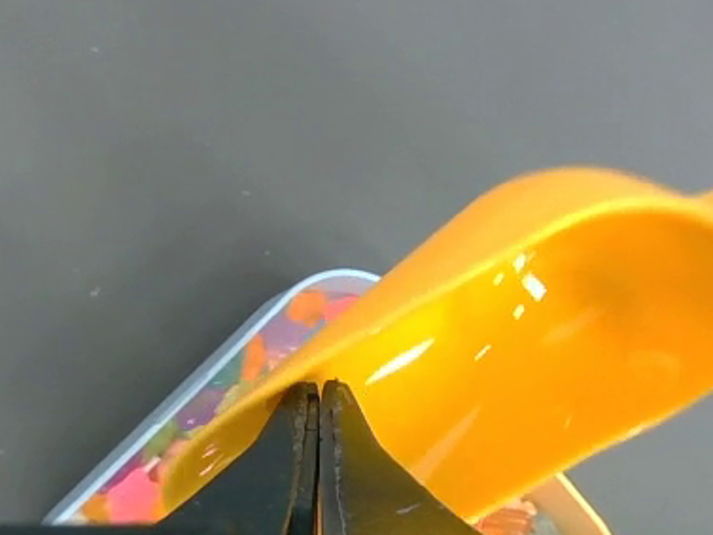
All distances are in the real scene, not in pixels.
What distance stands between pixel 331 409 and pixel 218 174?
21.4 centimetres

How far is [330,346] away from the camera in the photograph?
5.71 inches

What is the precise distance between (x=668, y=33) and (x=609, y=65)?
56mm

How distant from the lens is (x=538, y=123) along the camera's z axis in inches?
15.88

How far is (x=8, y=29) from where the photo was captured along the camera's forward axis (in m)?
0.296

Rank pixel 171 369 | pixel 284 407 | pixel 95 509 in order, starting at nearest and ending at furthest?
pixel 284 407
pixel 95 509
pixel 171 369

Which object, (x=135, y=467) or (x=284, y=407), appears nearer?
(x=284, y=407)

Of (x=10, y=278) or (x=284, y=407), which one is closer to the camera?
(x=284, y=407)

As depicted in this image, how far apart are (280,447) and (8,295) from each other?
0.211m

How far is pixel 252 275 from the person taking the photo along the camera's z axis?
0.320m

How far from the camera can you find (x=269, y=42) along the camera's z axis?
0.344 meters

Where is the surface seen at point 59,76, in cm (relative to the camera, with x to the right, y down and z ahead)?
(-12.2, -7.9, 30.1)

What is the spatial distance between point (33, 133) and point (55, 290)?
6.4 centimetres

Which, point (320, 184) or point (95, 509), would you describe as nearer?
point (95, 509)

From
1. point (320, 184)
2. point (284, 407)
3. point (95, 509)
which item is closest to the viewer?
point (284, 407)

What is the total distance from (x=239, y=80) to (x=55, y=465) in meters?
0.182

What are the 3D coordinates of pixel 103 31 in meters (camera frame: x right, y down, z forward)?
(-0.108, -0.100, 0.312)

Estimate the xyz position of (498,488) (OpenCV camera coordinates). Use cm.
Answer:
(3.2, 4.9, 16.4)

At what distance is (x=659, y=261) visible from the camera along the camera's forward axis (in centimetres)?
15.5

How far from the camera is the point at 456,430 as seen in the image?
17.0 centimetres

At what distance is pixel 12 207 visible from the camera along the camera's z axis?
283 millimetres

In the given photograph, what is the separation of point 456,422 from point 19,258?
0.636 feet

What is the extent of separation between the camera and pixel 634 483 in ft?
1.270
